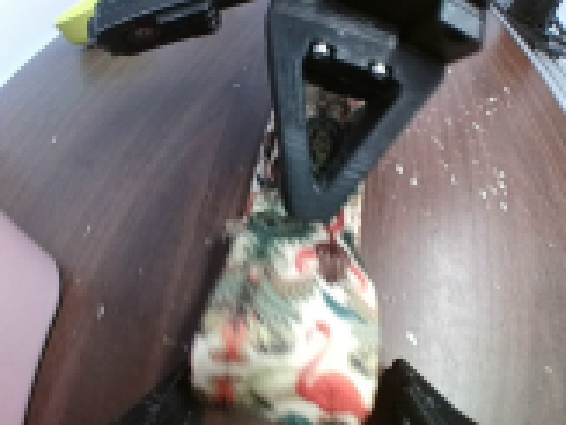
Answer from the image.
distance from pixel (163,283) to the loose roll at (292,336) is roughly 8 centimeters
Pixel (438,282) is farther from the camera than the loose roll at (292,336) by 5 centimeters.
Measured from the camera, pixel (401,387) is 8 centimeters away.
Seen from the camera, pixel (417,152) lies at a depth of 15 centimeters.
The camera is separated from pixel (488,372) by 9 centimeters.
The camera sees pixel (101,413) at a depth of 9 centimeters.
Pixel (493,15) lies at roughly 29 centimeters from the camera.
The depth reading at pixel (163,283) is 12 centimeters.
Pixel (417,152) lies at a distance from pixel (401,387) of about 12 centimeters.
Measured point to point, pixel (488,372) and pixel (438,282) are 4 centimeters apart.
